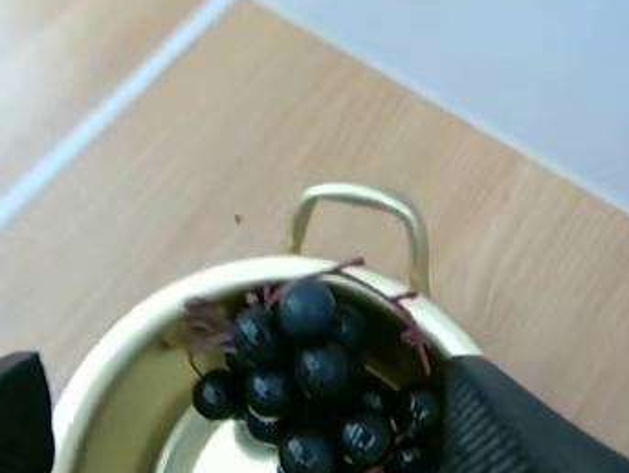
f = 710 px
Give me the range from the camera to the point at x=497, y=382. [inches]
4.1

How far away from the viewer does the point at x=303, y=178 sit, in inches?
14.4

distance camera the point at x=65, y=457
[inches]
9.7

